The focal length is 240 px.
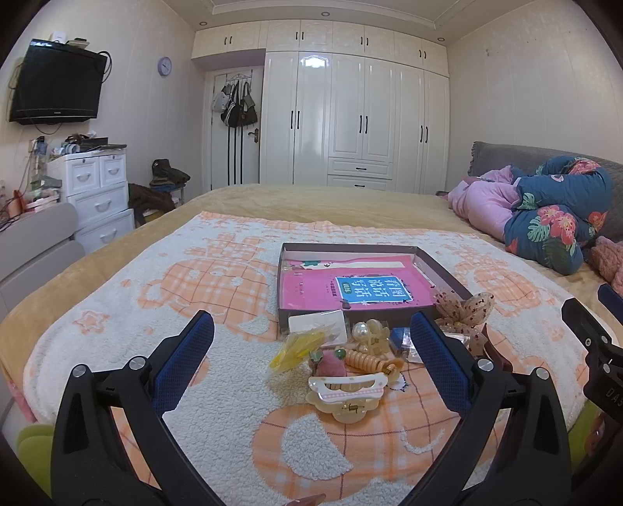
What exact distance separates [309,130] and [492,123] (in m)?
2.05

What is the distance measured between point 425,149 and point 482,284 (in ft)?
9.00

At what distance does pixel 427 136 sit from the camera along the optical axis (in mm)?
2512

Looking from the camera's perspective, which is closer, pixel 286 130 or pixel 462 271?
pixel 462 271

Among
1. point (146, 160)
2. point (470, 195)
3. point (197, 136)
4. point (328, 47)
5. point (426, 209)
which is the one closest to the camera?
point (470, 195)

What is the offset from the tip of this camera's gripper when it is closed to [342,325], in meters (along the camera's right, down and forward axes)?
(0.036, 0.055, 0.134)

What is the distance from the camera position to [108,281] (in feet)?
1.07

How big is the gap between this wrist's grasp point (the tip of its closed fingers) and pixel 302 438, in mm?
125

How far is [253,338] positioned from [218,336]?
0.04m

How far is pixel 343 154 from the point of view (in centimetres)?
263.8

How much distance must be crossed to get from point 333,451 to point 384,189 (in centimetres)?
290.1

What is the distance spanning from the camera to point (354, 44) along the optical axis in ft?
6.90

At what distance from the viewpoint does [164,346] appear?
0.230 feet

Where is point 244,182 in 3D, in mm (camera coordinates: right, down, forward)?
(-938, -913, 3197)

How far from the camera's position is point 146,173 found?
186.6 cm

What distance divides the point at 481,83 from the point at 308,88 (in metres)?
2.01

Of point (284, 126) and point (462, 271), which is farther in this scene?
point (284, 126)

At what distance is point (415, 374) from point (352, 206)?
920 millimetres

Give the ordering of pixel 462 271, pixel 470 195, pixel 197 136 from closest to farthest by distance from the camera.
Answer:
pixel 462 271 → pixel 470 195 → pixel 197 136

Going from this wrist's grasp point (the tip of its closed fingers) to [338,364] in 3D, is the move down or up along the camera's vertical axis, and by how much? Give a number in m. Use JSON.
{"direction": "down", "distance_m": 0.075}

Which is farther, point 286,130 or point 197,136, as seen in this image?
point 197,136

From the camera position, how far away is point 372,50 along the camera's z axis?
2126 millimetres

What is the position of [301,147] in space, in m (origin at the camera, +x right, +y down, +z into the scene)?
(-0.116, -1.158, 2.611)

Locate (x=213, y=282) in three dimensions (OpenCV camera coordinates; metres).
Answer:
(-0.167, 0.059, 0.384)

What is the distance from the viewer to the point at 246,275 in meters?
0.41

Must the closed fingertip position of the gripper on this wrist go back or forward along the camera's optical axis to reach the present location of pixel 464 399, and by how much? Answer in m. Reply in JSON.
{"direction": "back", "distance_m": 0.078}

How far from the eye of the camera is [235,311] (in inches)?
12.71
